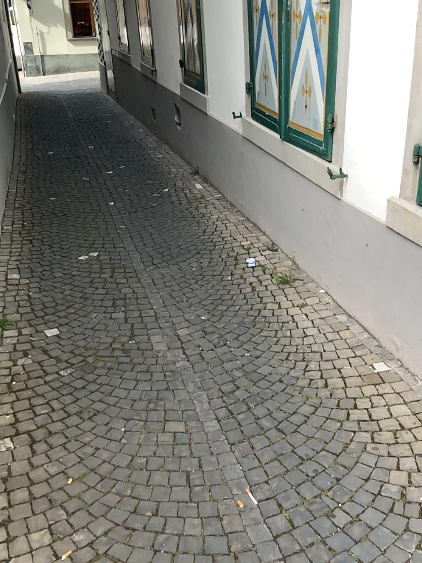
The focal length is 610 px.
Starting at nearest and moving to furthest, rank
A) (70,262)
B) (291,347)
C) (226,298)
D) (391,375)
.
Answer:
(391,375)
(291,347)
(226,298)
(70,262)

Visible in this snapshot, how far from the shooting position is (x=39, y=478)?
93.3 inches

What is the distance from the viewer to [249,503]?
2272 millimetres

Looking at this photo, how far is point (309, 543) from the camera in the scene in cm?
208

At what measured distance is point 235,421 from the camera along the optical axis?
9.02 ft

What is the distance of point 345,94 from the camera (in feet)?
10.5

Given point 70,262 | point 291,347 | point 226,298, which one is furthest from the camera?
point 70,262

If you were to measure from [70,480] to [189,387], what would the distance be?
83 centimetres

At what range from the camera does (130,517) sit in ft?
7.21

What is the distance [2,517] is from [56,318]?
65.5 inches

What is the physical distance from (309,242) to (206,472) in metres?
1.98

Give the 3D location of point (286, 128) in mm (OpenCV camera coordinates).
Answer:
(505, -1023, 4068)

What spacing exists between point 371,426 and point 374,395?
234 millimetres

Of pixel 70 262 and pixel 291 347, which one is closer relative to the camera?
pixel 291 347

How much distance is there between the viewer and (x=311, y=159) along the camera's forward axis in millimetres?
3765

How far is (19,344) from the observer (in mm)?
3374

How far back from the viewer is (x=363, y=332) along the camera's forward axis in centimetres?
334

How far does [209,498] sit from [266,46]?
10.3 ft

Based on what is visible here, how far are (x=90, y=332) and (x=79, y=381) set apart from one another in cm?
53

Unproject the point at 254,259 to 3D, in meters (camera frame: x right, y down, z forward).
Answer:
(0.32, -0.16, 4.41)

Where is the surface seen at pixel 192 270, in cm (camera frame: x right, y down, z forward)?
(-13, -8, 436)
